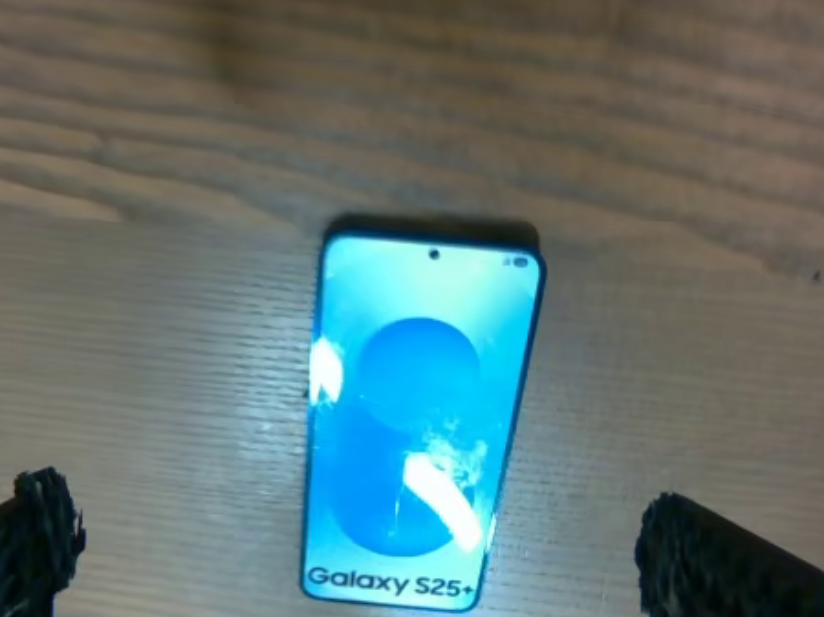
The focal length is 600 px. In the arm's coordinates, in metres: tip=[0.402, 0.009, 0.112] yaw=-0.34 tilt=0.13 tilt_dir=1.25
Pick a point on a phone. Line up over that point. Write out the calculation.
Phone: at (427, 304)
Where the gripper would land: (354, 307)
Gap right in the picture ≈ 0.025 m
Gap up in the picture ≈ 0.002 m
Picture right, in the arm's axes = (cos(yaw), sin(yaw)) = (cos(-0.34), sin(-0.34)) = (0.943, -0.333)
Picture up, in the arm's axes = (-sin(yaw), cos(yaw)) = (0.333, 0.943)
Move = gap right * picture right + gap up * picture up = 0.025 * (0.943, -0.333) + 0.002 * (0.333, 0.943) = (0.024, -0.006) m
Goal = tip + move = (0.402, 0.009) + (0.024, -0.006) = (0.426, 0.003) m
Distance to move = sqrt(0.024^2 + (-0.006)^2) = 0.025 m
Lined up before moving (within 0.02 m)? 0.025 >= 0.02, so no
